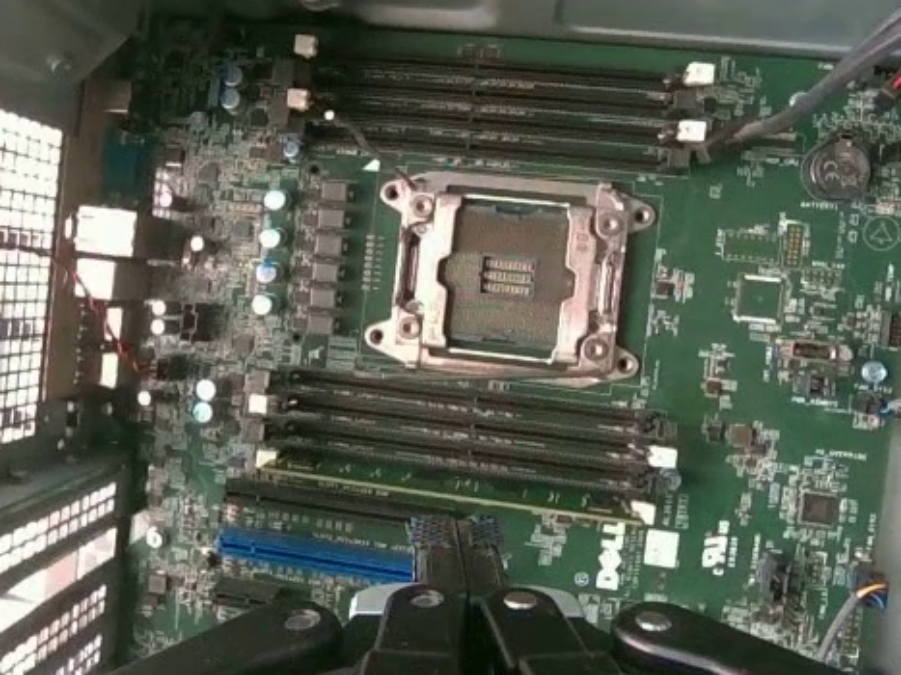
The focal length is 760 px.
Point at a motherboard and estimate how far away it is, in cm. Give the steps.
Pixel: (456, 282)
Edges: (133, 336), (897, 362)
Apparent size = √((897 − 133)² + (362 − 336)²) = 764 px
Physical size ≈ 29.0 cm
Depth = focal length × physical size / apparent size = 760 × 29.0 / 764 = 28.8 cm
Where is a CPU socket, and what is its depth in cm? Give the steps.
Pixel: (512, 263)
Edges: (398, 264), (620, 288)
Apparent size = √((620 − 398)² + (288 − 264)²) = 223 px
Physical size ≈ 8.3 cm
Depth = focal length × physical size / apparent size = 760 × 8.3 / 223 = 28.3 cm
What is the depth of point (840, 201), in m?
0.274
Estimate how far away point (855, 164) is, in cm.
26.8
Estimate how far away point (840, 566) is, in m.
0.274
